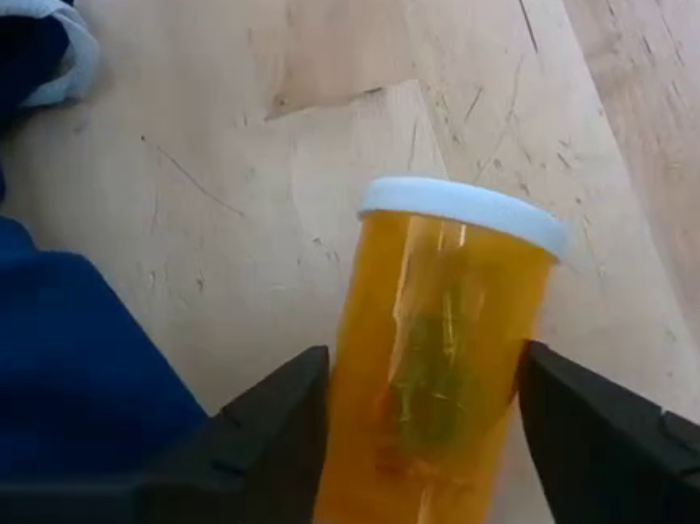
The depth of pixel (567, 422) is 0.080 m.
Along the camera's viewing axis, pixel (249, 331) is 0.140 m out.
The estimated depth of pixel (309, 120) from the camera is 0.149 m.
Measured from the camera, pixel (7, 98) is 0.148 m away.
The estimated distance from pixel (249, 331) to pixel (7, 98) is 0.092 m.
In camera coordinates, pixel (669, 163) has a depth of 0.136 m.
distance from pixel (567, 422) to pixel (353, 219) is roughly 0.079 m
